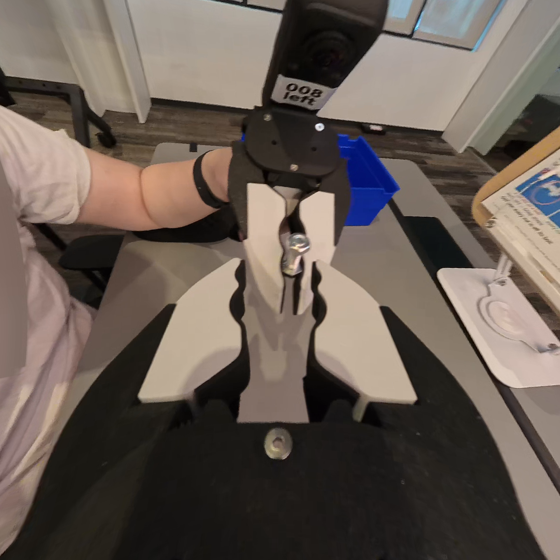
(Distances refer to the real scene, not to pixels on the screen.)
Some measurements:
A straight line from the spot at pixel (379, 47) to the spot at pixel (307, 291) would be 3.1 m long.
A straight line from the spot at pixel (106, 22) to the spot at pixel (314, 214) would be 2.7 m long.
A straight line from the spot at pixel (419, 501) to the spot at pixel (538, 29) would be 3.7 m long.
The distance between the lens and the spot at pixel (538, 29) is 2.0 m.
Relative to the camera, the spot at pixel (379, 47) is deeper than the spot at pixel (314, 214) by 2.0 m.
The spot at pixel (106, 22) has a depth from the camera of 1.7 m.
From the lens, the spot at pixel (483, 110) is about 2.5 m away.
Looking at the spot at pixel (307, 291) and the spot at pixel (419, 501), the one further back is the spot at pixel (307, 291).
